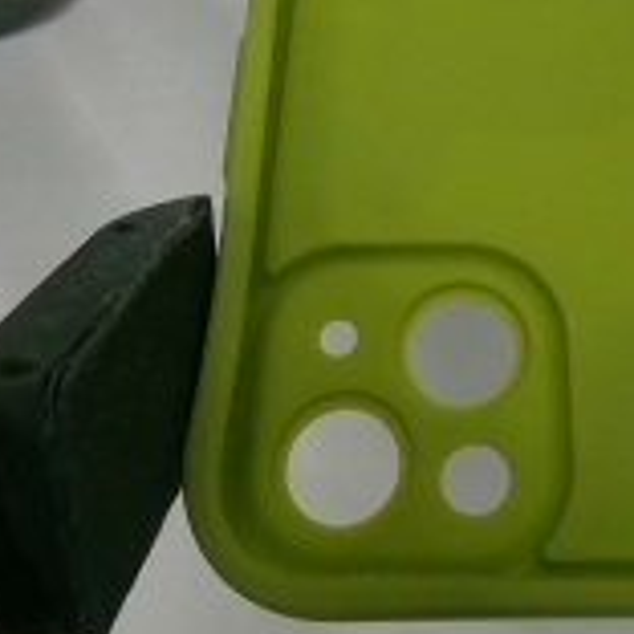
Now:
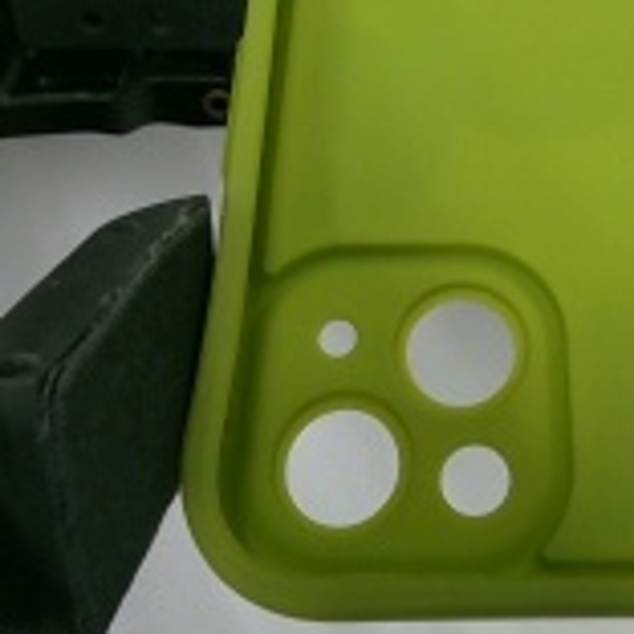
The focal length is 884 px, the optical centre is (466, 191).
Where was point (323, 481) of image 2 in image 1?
hidden
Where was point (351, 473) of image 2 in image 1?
hidden
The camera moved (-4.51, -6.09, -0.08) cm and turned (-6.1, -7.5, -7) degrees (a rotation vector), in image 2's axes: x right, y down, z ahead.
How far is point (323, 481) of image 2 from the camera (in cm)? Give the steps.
Match in image 1: hidden, so can't triangulate
Depth ≈ 21.1 cm
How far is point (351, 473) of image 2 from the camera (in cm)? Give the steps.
Match in image 1: hidden, so can't triangulate
Depth ≈ 21.0 cm
